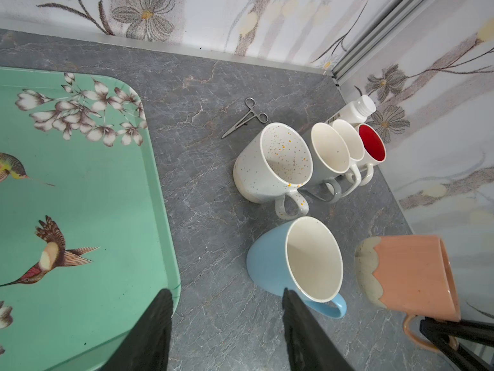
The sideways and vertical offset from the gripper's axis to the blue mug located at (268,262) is 1.8 inches to the right and 3.9 inches down.
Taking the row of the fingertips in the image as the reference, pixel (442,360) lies below it.
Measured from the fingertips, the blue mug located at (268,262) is 6.2 inches away.
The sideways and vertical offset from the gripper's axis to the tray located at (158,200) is 3.4 inches to the left and 2.2 inches down.
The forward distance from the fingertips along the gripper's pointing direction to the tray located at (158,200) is 6.6 inches.
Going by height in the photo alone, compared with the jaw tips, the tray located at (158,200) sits higher.
